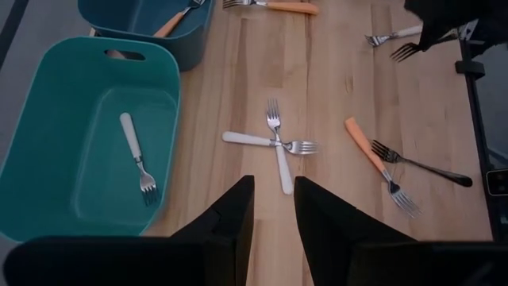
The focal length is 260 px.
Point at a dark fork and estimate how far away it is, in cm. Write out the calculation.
Position in the image: (386, 154)
Endpoints: (371, 147), (471, 186)
Size in the image = √((471 − 371)² + (186 − 147)²) = 107 px
Actual size ≈ 19.9 cm
Depth = focal length × actual size ÷ size in the image = 260 × 19.9 ÷ 107 = 48.4 cm
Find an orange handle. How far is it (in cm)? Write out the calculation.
Position in the image: (352, 126)
Endpoints: (347, 119), (381, 172)
Size in the image = √((381 − 347)² + (172 − 119)²) = 63 px
Actual size ≈ 11.1 cm
Depth = focal length × actual size ÷ size in the image = 260 × 11.1 ÷ 63 = 45.8 cm
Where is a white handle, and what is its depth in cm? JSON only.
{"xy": [125, 120], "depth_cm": 44.2}
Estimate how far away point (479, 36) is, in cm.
56.3
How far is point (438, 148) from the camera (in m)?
0.484
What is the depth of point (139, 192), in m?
0.419
